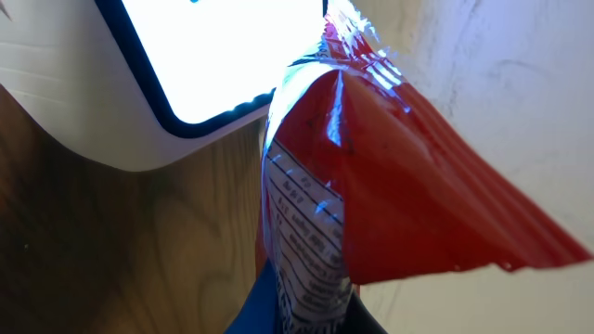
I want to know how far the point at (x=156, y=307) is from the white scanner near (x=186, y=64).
~22.0cm.
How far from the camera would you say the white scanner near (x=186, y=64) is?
~10.9cm.
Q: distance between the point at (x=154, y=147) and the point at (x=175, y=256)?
~15.7cm.
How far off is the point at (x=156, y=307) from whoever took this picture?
~24.7cm.
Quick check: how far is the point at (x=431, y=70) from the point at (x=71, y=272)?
~23.6cm.
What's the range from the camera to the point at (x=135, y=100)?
~10.2cm.
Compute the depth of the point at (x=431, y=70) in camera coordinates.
~16.8cm.
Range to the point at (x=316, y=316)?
~6.4cm.
